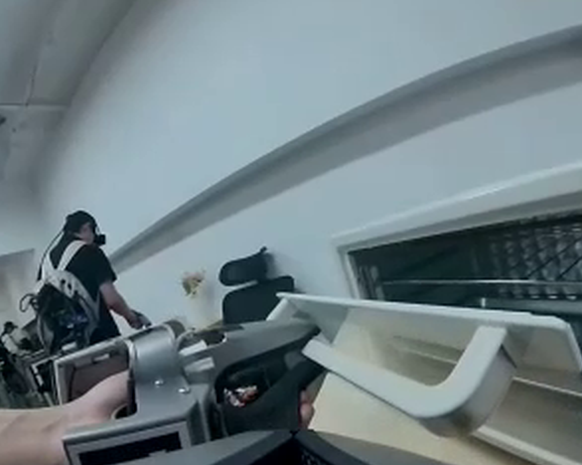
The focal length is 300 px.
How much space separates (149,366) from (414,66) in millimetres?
1206

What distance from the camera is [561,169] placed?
0.472 ft

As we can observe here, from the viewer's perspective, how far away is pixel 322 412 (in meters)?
0.44

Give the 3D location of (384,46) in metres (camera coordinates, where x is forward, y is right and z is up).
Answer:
(1.046, 0.340, 0.707)

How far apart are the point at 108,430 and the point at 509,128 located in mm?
1313

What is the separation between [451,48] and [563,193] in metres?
1.07

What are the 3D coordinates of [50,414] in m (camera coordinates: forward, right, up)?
(0.123, -0.137, -0.096)

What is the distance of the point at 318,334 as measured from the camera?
0.705 feet

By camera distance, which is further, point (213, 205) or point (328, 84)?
point (213, 205)

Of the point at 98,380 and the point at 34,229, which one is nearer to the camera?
the point at 98,380

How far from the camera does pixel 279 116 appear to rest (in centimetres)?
131.7

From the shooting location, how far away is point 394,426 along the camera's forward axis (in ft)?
1.12

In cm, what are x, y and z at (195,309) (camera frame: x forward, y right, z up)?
(194.0, -65.2, -50.6)

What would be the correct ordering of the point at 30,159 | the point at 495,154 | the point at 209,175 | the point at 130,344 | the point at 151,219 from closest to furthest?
the point at 130,344 < the point at 495,154 < the point at 209,175 < the point at 151,219 < the point at 30,159

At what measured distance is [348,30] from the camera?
1.11m

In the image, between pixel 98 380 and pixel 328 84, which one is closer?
pixel 98 380

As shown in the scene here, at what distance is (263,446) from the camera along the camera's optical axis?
8.2cm

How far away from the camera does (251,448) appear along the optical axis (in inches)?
3.14

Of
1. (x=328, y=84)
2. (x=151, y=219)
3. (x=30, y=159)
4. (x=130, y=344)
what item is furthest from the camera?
(x=30, y=159)

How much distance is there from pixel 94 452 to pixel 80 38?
9.392 ft

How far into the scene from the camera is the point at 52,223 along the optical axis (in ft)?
10.13

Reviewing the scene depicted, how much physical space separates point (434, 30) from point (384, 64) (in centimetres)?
21.8

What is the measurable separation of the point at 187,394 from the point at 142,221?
6.862ft
